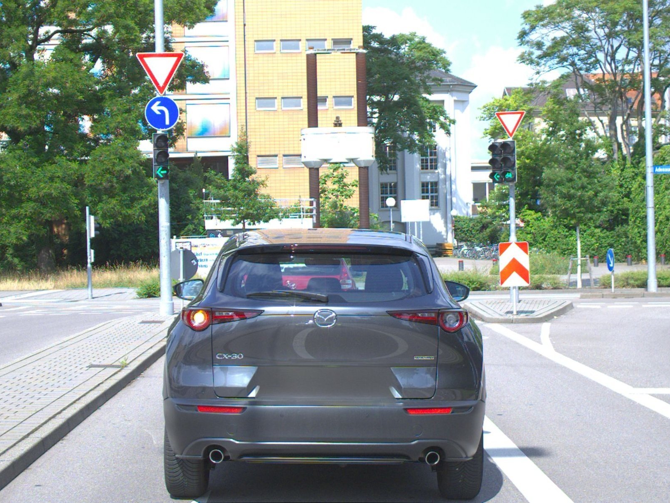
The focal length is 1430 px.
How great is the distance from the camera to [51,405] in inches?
454

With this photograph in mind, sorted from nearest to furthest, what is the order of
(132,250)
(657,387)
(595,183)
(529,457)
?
(529,457) < (657,387) < (595,183) < (132,250)

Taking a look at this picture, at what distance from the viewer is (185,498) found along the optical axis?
23.8 ft

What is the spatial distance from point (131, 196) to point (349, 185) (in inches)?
669

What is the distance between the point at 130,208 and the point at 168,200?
1960 mm

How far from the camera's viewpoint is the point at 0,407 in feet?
37.6

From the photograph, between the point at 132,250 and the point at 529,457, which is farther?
the point at 132,250

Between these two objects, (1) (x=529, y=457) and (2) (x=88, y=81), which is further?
(2) (x=88, y=81)

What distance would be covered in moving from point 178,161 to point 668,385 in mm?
59514

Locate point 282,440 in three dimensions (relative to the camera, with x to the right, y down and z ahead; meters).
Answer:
(-0.27, 0.94, 7.22)

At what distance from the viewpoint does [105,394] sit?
12.4 metres

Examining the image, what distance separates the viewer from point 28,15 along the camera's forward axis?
2462 inches

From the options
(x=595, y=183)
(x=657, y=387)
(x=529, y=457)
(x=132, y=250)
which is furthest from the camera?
(x=132, y=250)

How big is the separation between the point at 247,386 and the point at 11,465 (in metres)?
2.04

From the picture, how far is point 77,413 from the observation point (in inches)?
438

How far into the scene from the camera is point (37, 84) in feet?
201

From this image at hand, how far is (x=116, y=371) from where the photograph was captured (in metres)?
14.5

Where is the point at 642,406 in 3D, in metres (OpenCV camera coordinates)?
(2.75, 1.37, 12.87)

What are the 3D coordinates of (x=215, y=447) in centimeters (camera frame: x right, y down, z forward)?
(-61, 98, 726)

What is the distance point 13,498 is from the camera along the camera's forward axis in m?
8.02

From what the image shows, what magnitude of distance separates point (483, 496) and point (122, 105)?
2313 inches

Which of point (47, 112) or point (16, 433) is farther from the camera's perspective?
point (47, 112)

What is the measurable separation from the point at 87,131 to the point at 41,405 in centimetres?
5422
